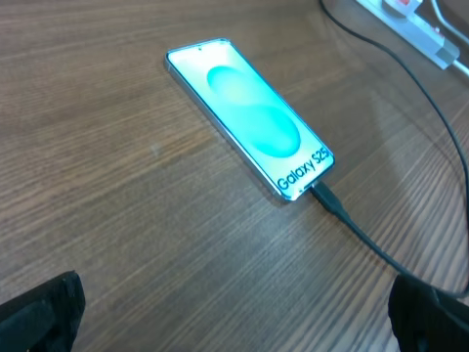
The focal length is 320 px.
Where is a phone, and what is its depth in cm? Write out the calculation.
Position in the image: (290, 157)
Edge pixels: (188, 46), (312, 183)
Span in pixels = √((312 − 188)² + (183 − 46)²) = 185 px
Actual span ≈ 14.6 cm
Distance from the camera = focal length × actual span / span in pixels = 320 × 14.6 / 185 = 25.3 cm
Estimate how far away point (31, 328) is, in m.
0.072
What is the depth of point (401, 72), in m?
0.418
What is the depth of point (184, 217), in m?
0.185
